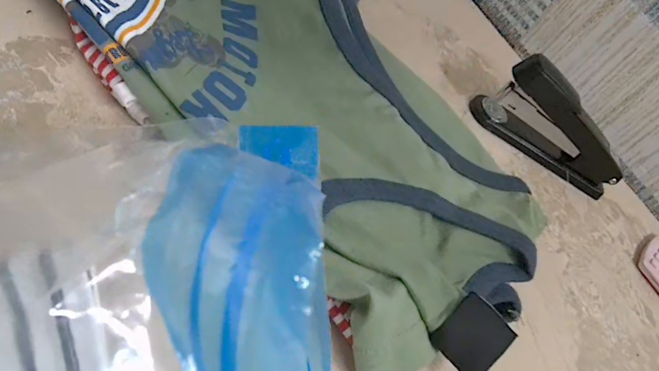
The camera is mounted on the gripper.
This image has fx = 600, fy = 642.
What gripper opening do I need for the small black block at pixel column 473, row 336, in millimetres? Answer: Roughly 37 mm
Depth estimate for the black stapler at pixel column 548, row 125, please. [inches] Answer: Roughly 20.6 in
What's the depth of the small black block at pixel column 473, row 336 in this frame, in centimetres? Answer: Roughly 33.8 cm
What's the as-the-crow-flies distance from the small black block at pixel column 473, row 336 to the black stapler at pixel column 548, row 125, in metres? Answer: Roughly 0.262 m
